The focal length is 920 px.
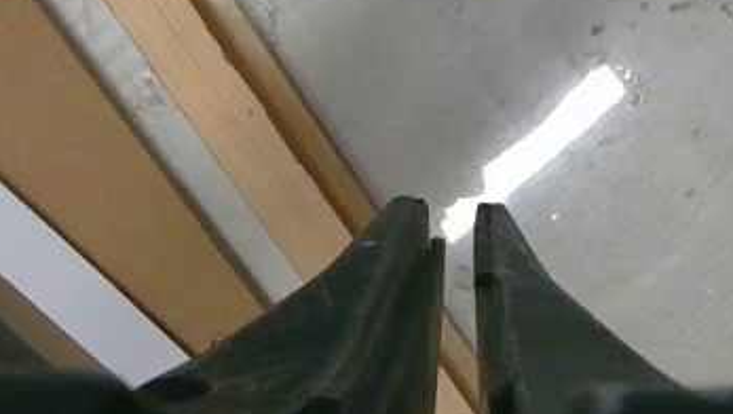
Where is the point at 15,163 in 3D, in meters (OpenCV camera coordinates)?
(-0.077, -0.010, 0.214)

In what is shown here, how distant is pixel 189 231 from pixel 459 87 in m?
0.071

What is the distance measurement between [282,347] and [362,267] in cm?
2.5

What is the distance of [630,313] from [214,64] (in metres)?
0.119

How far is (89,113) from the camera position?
0.210 m

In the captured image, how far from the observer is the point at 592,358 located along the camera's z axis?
82mm

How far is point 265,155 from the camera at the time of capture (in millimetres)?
209

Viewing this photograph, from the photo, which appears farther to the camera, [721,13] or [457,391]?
[457,391]

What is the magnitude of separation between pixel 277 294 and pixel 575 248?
0.239 ft

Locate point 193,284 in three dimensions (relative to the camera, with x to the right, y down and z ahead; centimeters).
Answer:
(-3.9, 1.7, 22.3)

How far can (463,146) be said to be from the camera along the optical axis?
0.216 m

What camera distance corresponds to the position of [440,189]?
219 millimetres

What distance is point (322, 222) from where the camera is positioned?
21.5 cm

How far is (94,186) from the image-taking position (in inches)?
8.48

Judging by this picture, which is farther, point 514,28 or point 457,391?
point 457,391

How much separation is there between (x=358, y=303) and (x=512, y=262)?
2.1 cm

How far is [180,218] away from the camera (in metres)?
0.218

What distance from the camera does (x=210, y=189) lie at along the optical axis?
0.218 m

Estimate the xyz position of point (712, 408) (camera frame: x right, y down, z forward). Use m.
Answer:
(0.012, 0.007, 0.032)

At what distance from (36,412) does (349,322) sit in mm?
60
